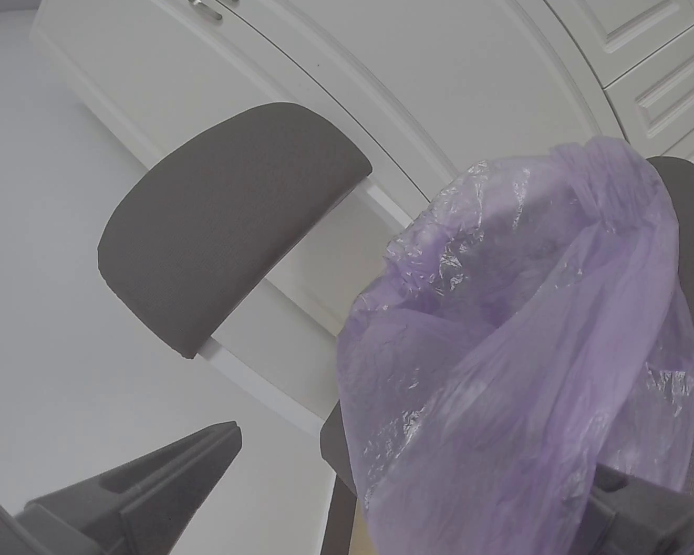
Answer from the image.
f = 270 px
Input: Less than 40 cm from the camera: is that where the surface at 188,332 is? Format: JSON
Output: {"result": true}
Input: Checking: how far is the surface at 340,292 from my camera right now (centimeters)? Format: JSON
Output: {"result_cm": 62.9}
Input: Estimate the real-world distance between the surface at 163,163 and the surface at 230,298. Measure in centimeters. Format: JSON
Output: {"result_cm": 20.0}
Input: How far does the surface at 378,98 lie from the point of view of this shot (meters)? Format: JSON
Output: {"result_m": 0.414}
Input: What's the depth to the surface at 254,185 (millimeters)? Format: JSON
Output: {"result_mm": 329}
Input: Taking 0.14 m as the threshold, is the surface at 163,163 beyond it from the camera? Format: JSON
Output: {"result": true}
